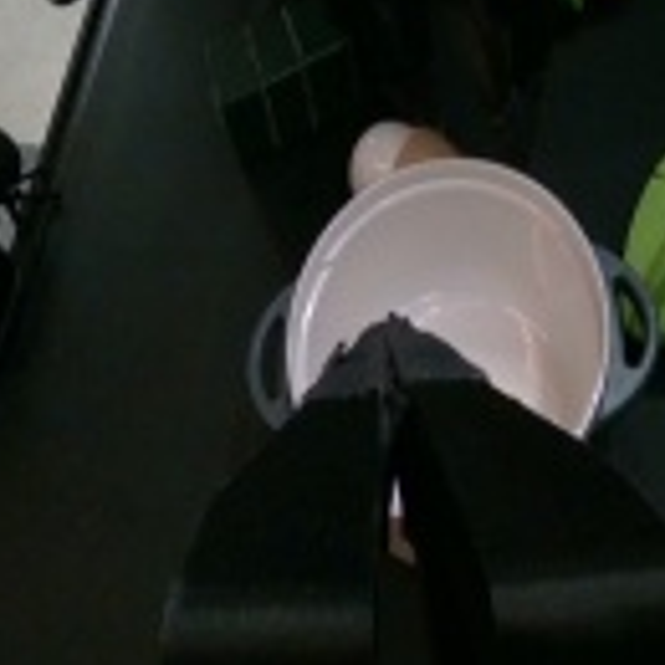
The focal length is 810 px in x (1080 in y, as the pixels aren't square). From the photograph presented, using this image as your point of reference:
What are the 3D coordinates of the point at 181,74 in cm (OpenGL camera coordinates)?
(-8.5, 11.0, -45.1)

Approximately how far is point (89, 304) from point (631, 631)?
1.158 ft

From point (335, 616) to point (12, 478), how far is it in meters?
0.32

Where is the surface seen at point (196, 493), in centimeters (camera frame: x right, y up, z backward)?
(-5.6, -5.0, -33.8)

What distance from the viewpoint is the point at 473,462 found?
0.315 feet

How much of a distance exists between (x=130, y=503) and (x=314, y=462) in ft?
0.86

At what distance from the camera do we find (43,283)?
0.41 metres

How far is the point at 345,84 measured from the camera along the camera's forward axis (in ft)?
1.30

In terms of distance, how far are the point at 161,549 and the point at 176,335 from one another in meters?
0.08

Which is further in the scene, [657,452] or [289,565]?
[657,452]

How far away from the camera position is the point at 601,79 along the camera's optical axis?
377 mm

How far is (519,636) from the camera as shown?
74 millimetres

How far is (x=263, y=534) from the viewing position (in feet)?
0.27

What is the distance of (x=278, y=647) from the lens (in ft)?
0.24

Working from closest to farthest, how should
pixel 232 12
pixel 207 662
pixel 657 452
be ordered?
pixel 207 662, pixel 657 452, pixel 232 12

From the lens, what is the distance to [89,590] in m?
0.33

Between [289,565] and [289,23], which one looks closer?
[289,565]

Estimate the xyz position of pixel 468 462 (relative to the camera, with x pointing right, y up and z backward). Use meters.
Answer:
(0.016, -0.012, -0.096)

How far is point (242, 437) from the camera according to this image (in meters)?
0.34

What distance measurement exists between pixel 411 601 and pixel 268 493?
0.727 feet

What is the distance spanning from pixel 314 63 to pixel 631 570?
327 mm

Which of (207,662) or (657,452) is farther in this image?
(657,452)

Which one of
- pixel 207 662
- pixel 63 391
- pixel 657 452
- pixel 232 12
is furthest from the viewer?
pixel 232 12
